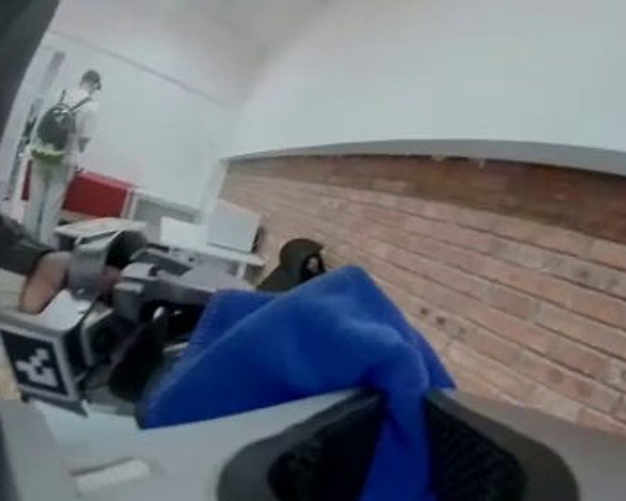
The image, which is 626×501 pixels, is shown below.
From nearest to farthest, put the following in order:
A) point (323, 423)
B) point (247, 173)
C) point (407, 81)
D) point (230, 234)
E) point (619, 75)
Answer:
point (323, 423) → point (619, 75) → point (407, 81) → point (230, 234) → point (247, 173)

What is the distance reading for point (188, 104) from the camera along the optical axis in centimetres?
340.4

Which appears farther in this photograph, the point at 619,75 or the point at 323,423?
the point at 619,75

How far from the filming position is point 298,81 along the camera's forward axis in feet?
6.006

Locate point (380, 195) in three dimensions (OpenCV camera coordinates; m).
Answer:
(0.248, -0.212, 0.992)

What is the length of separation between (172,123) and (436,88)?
3.651 metres

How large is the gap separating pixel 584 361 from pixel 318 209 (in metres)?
1.223

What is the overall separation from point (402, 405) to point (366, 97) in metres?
1.147

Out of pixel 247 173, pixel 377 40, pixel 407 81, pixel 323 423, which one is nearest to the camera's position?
pixel 323 423

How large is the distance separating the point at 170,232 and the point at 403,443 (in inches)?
77.52

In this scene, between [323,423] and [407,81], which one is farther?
[407,81]

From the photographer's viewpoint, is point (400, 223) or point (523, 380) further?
point (400, 223)

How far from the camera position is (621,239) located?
312mm

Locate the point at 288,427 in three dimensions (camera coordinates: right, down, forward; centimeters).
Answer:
(-1.0, 5.3, 7.6)

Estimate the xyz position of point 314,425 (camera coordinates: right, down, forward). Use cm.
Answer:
(-0.2, 5.3, 7.7)

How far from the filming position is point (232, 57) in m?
3.413

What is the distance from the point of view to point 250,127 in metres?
2.641

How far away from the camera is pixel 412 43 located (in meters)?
0.845

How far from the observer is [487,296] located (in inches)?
21.94

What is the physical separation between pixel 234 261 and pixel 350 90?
1255 mm

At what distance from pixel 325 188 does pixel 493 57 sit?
3.098 feet

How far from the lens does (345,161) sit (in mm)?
1271

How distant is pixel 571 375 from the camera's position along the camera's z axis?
13.75 inches
